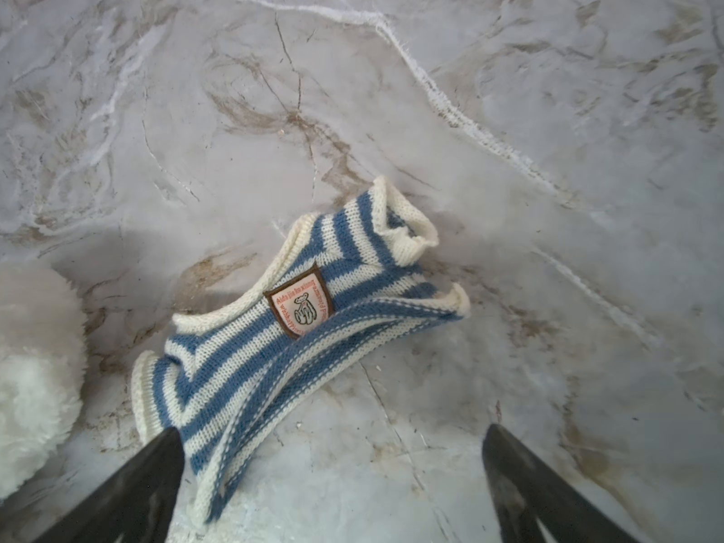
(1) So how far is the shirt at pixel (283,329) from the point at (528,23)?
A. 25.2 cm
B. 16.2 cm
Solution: A.
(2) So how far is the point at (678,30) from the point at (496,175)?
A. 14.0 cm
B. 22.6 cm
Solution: A.
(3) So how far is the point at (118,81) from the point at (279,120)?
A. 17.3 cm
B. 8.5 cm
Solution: A.
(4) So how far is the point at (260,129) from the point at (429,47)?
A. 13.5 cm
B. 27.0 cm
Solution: A.
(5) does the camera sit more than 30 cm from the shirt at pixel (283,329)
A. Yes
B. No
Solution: B.
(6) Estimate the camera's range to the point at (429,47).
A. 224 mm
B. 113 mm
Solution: A.
